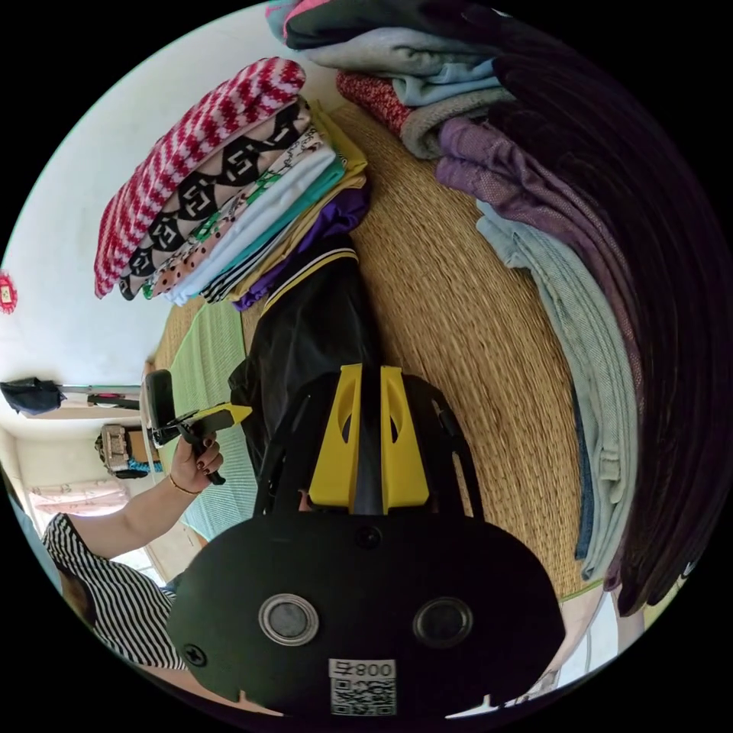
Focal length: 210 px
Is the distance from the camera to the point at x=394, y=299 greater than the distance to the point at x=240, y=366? Nope
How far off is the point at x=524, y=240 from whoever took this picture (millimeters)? 95
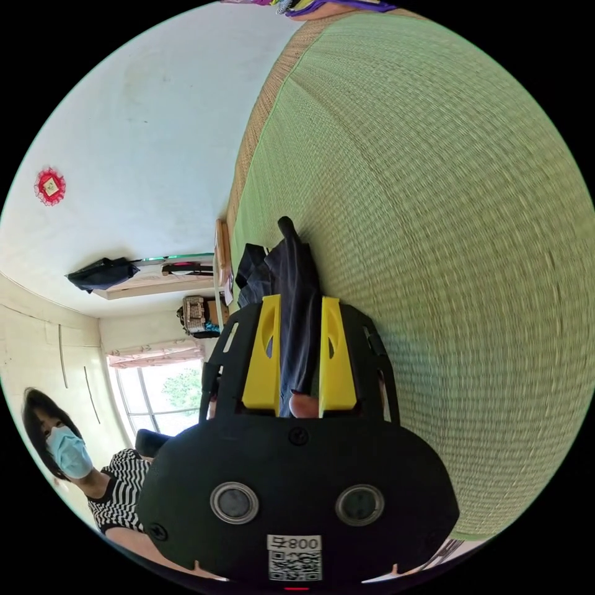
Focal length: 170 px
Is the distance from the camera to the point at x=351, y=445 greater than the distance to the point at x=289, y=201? Nope
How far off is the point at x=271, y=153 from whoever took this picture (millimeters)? 286
